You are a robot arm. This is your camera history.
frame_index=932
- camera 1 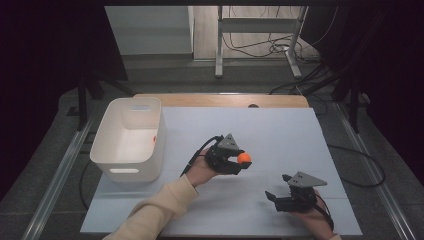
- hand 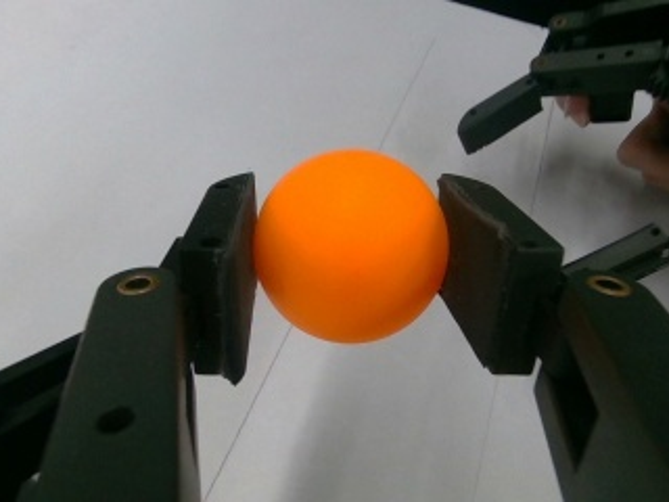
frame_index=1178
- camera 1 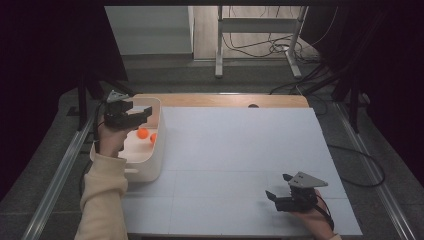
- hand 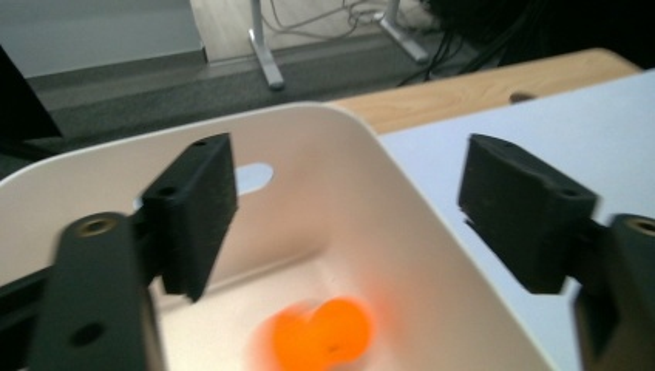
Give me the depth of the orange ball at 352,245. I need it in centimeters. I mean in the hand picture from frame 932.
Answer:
Roughly 7.8 centimetres.
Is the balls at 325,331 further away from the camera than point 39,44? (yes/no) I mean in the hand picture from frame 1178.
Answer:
No.
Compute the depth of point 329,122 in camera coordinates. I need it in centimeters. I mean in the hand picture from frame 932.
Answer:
Roughly 28.4 centimetres.
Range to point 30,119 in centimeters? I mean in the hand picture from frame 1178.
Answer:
Roughly 129.8 centimetres.
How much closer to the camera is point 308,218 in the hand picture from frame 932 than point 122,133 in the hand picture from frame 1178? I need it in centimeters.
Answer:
127.6 centimetres.
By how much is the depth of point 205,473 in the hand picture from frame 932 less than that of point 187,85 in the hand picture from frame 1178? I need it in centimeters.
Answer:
140.9 centimetres.
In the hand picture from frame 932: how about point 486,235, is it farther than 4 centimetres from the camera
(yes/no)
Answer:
Yes.
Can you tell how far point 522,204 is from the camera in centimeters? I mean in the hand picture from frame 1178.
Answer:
Roughly 8.4 centimetres.
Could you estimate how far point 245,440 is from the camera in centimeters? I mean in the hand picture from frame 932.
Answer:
Roughly 17.5 centimetres.
